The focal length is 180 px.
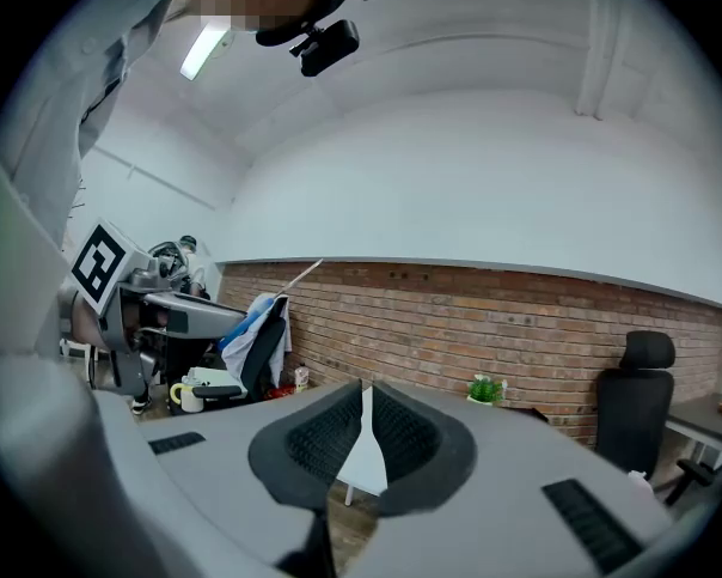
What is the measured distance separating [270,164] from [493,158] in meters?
2.579

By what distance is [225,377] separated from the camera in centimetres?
103.7

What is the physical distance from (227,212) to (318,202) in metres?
2.148

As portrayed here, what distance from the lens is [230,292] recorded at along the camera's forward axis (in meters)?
2.019

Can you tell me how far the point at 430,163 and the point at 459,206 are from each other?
0.390 meters

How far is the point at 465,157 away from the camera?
0.866m

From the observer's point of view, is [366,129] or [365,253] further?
[366,129]

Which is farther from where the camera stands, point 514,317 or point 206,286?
point 206,286

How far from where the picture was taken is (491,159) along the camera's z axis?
0.789m

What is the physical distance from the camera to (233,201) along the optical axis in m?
2.401

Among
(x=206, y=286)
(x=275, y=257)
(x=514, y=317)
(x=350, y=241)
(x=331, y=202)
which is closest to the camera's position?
(x=514, y=317)

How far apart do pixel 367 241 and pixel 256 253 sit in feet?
3.923

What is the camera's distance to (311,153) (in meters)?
1.615

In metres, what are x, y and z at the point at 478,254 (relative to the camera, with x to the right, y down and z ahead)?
(0.546, -0.162, 0.743)

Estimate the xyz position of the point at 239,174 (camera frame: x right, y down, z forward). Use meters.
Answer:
(-2.070, -1.947, 2.445)

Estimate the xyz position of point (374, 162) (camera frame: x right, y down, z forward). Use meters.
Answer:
(0.097, -0.929, 1.164)

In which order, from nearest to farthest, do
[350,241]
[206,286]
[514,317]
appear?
[514,317] → [350,241] → [206,286]

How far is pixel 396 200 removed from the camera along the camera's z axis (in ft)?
3.299

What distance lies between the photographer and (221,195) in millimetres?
2270

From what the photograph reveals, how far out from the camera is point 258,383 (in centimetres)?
102.4

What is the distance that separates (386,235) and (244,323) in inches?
36.15

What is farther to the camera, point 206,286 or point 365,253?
point 206,286

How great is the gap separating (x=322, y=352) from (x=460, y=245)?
1051 mm
